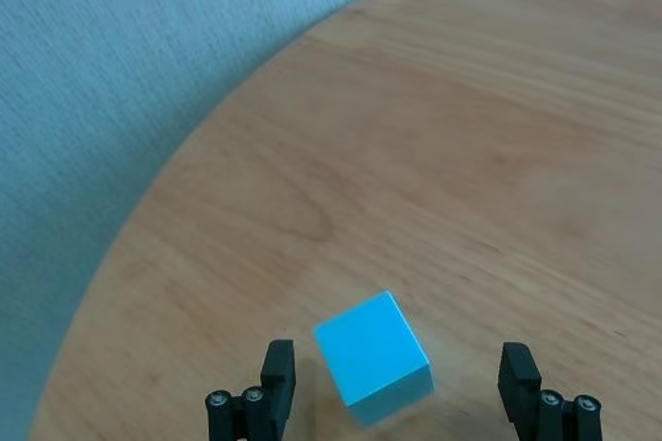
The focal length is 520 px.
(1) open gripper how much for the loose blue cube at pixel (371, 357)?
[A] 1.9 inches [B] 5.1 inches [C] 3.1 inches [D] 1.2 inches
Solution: [D]
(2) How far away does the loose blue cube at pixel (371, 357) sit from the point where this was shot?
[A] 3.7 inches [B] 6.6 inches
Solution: [B]
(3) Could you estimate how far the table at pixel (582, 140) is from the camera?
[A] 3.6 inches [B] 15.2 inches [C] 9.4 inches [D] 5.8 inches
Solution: [C]
